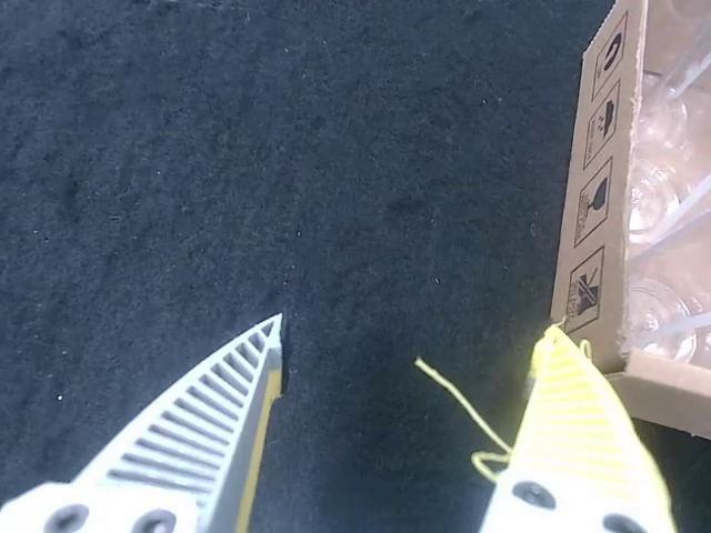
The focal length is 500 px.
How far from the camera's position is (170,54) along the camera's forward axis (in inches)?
8.24

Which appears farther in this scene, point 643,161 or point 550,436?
point 643,161

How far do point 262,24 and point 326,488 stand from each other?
0.184 m

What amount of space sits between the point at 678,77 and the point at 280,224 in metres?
0.174

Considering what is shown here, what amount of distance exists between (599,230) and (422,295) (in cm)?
5.8

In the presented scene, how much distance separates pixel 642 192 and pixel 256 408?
16.8 centimetres

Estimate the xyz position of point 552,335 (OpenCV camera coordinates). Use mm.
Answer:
(52, 19, 125)

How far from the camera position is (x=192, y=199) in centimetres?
18.5

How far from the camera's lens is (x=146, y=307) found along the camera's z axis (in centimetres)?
16.9

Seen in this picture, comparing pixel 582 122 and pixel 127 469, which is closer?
pixel 127 469

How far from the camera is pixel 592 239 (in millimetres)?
156

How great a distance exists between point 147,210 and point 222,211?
27mm

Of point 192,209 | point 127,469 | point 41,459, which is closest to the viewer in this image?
point 127,469

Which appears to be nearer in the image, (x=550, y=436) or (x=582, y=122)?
(x=550, y=436)

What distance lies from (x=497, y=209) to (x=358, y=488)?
10.9 cm

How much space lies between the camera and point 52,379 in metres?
0.159

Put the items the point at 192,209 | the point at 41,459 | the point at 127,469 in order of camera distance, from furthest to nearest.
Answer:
the point at 192,209 > the point at 41,459 > the point at 127,469

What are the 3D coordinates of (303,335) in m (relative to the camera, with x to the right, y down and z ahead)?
(-0.013, 0.026, 0.168)

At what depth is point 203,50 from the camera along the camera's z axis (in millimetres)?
211

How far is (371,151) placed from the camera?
0.197m

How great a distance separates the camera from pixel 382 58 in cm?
21.4

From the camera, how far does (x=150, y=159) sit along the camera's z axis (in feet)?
0.624

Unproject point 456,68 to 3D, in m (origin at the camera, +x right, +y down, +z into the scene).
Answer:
(0.048, -0.080, 0.214)
